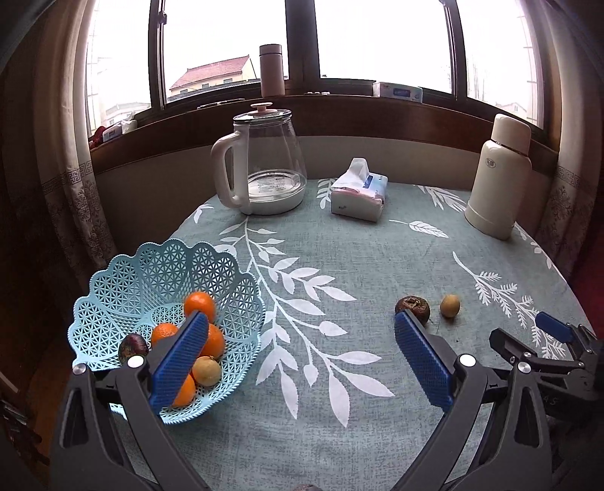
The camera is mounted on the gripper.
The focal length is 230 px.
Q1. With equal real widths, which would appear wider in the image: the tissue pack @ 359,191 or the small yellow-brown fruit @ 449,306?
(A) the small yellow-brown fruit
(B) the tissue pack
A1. A

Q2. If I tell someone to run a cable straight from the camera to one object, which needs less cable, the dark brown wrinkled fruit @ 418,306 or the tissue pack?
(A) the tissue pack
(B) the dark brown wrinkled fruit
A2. B

